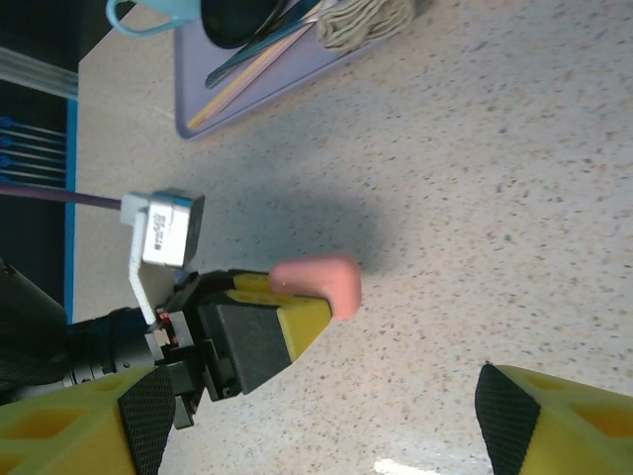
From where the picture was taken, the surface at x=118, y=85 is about 0.607 m away.
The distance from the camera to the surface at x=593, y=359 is 0.206 m.
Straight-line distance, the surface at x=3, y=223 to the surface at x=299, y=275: 0.695 m.
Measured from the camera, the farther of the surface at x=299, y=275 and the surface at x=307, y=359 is the surface at x=307, y=359.
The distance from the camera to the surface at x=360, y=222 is 0.305 m.
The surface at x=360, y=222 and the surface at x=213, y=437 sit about 0.284 m from each other.
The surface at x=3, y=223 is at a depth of 0.675 m.
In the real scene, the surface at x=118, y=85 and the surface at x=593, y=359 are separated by 0.687 m, point to point.
